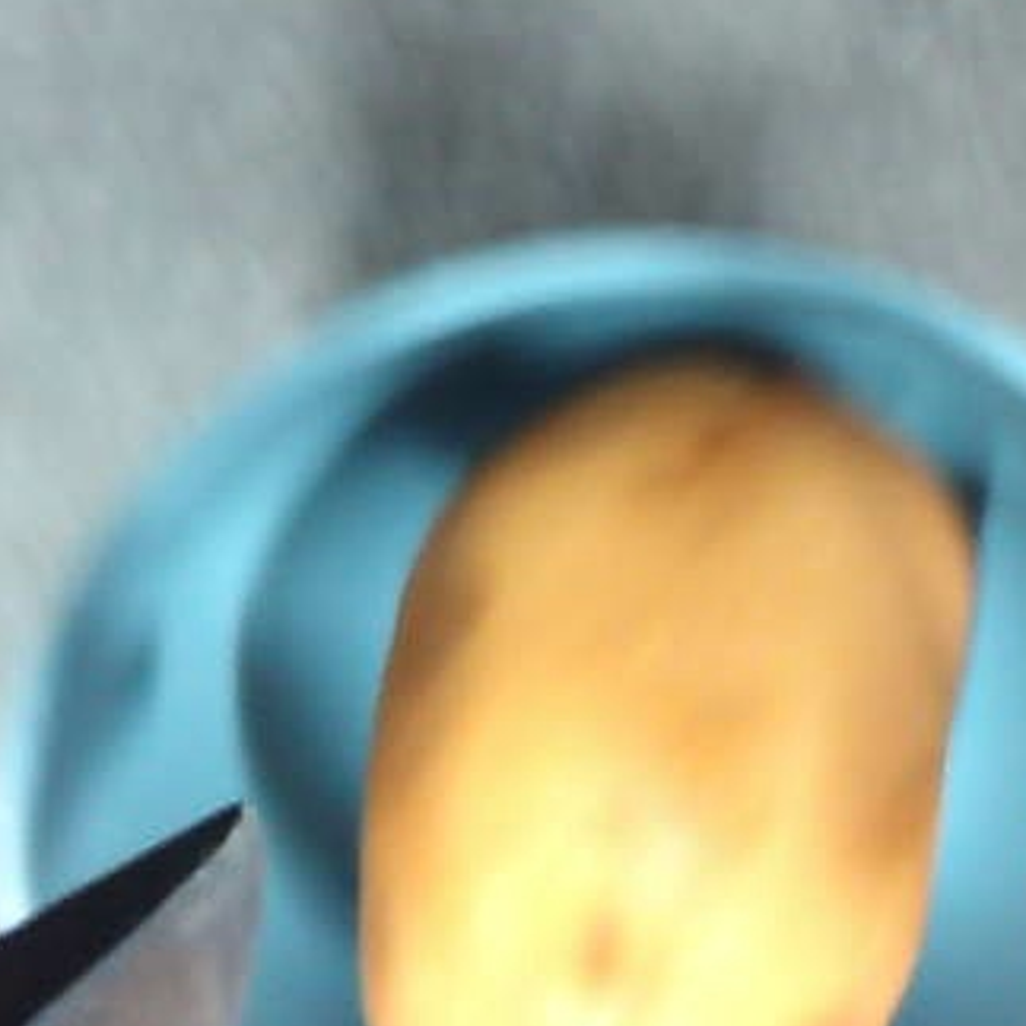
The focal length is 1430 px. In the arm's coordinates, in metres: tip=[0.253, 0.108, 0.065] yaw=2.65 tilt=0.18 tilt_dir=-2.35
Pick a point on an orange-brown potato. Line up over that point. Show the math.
Orange-brown potato: pixel (668, 773)
Going straight down, the gripper lands at: (671, 840)
Gap right in the picture ≈ 0.000 m
Gap up in the picture ≈ 0.007 m
Picture right, in the arm's axes = (cos(yaw), sin(yaw)) = (cos(2.65), sin(2.65)) = (-0.882, 0.472)
Picture up, in the arm's axes = (-sin(yaw), cos(yaw)) = (-0.472, -0.882)
Move = gap right × picture right + gap up × picture up = 0.000 × (-0.882, 0.472) + 0.007 × (-0.472, -0.882) = (-0.003, -0.006) m
New position = tip + move = (0.253, 0.108) + (-0.003, -0.006) = (0.250, 0.102) m
Distance to move = √((-0.003)² + (-0.006)²) = 0.007 m
Already lined up (within 0.02 m)? 0.007 < 0.02, so yes
